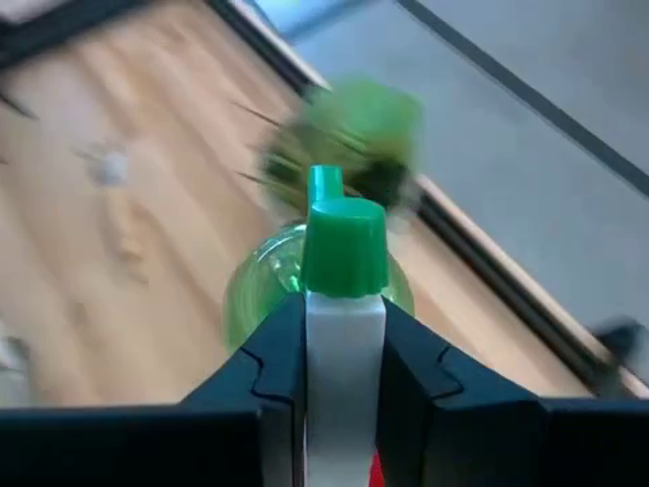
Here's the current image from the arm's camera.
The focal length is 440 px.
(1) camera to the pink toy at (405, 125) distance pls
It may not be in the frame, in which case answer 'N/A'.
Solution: N/A
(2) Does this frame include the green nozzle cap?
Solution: yes
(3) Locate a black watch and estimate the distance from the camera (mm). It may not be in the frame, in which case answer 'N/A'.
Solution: N/A
